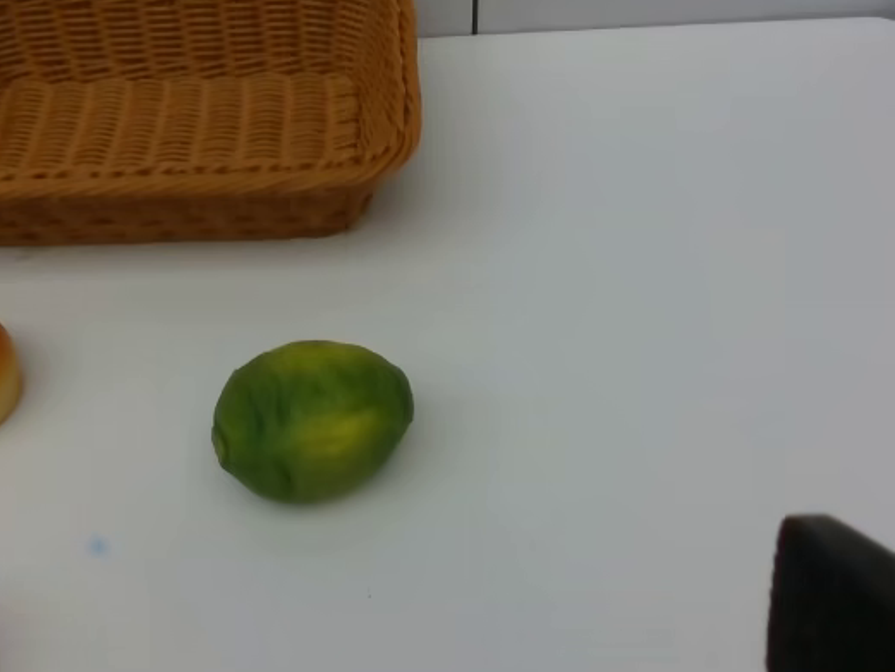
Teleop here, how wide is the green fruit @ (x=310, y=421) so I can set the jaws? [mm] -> approx. 81 millimetres
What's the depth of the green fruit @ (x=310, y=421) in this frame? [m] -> approx. 0.398 metres
